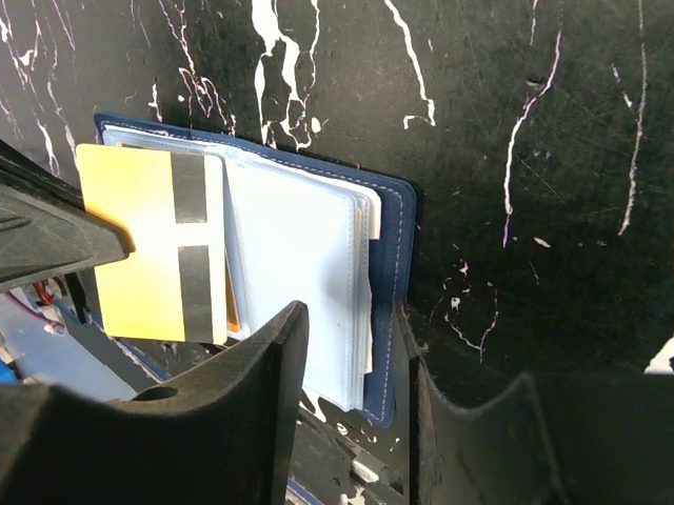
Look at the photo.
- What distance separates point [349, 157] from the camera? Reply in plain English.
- About 147 mm from the camera.
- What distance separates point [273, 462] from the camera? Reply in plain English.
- About 99 mm from the camera.
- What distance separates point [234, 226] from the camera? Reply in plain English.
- About 184 mm from the camera.
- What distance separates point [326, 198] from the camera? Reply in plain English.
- About 148 mm from the camera.
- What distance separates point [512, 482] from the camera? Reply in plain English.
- About 41 mm from the camera.
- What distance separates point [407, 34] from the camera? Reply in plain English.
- About 118 mm from the camera.
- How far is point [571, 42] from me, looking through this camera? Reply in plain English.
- Point [571, 42] sits about 95 mm away.
